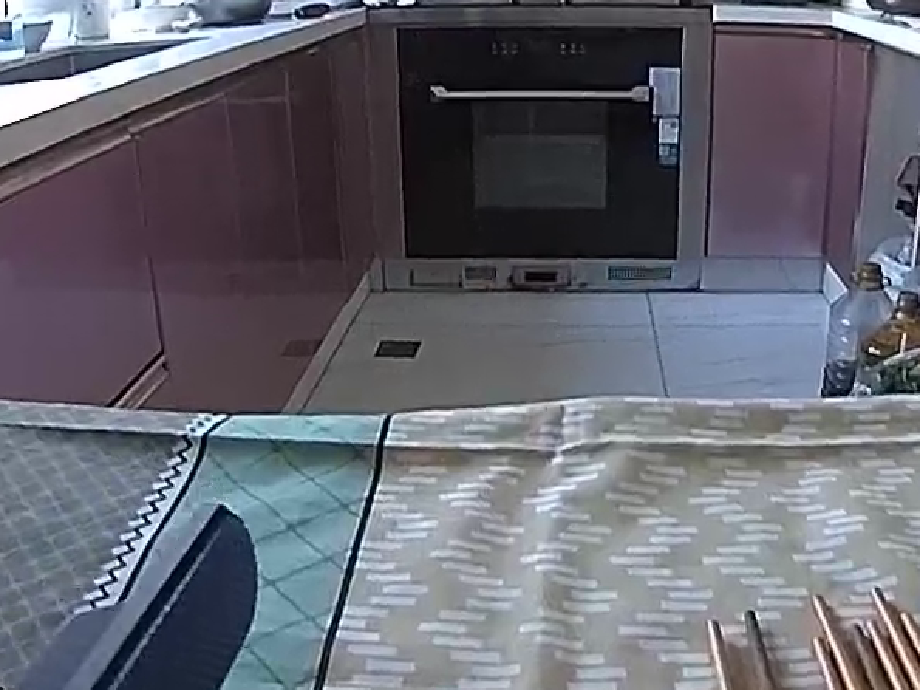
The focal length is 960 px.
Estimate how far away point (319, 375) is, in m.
2.086
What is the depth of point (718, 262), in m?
2.645
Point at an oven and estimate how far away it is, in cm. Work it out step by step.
Pixel: (546, 133)
Endpoints: (396, 146), (705, 146)
Apparent span = 705 - 396 = 309 px
True span ≈ 82.7 cm
Depth = focal length × true span / apparent span = 960 × 82.7 / 309 = 256.9 cm
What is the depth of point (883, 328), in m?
1.739
